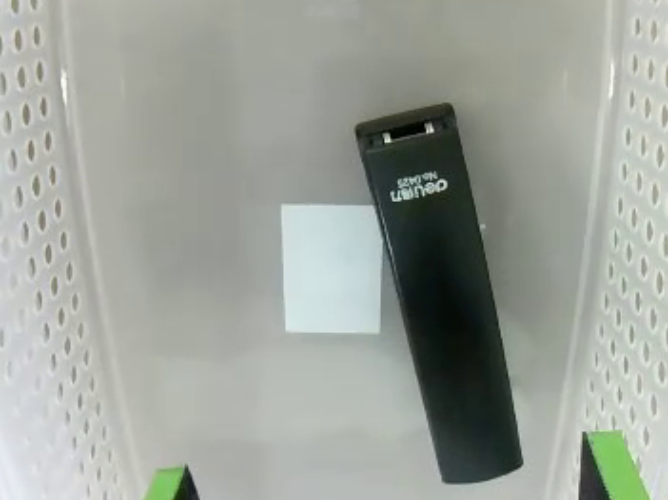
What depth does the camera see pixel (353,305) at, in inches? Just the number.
9.8
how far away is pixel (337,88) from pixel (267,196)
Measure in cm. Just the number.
4.4
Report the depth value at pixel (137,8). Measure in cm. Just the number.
21.2
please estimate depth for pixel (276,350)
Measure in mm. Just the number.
258
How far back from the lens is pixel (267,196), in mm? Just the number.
235
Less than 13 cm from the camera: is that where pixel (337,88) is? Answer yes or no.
No
